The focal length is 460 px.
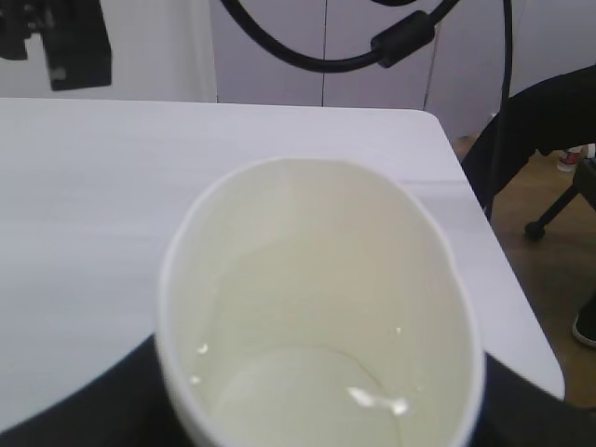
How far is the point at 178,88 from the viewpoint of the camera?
126.0 cm

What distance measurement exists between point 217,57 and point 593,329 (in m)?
1.33

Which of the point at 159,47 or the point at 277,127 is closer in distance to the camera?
the point at 277,127

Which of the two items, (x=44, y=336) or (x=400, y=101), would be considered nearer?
(x=44, y=336)

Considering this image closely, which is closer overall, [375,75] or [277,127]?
[277,127]

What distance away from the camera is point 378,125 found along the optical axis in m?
0.52

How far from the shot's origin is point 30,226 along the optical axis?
0.36m

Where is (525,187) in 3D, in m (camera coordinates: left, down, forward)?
(-0.766, -0.069, 1.555)

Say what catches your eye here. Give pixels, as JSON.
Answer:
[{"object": "cup", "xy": [317, 279]}]

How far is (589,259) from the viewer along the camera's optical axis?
1252 mm

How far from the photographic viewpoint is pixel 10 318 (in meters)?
0.28

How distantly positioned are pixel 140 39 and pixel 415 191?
87.6 centimetres

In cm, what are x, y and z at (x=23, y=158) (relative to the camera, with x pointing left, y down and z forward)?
(26.4, -4.8, 44.5)

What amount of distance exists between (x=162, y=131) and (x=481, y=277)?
1.162ft

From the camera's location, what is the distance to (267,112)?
0.55 meters

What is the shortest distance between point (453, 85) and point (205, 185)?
4.847 ft

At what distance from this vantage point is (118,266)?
1.048ft

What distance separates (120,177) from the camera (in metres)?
0.42
